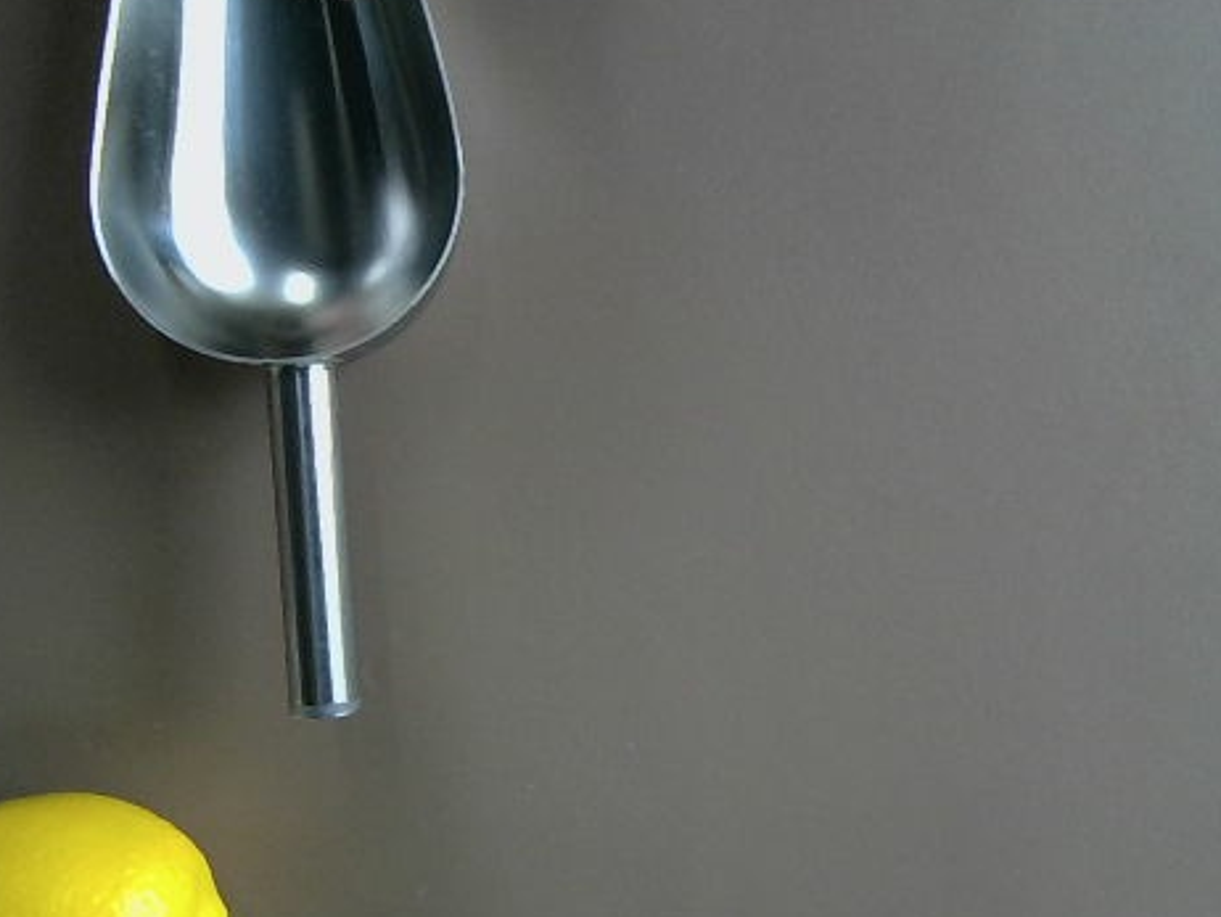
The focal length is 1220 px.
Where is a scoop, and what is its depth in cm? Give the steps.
Position in the image: (278, 165)
Opposite edges: (125, 295), (424, 295)
Size in the image = 424 - 125 = 299 px
True size ~ 7.7 cm
Depth = focal length * true size / size in the image = 1220 * 7.7 / 299 = 31.4 cm
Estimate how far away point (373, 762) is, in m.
0.387
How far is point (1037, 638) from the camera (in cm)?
39.1
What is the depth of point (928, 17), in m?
0.362
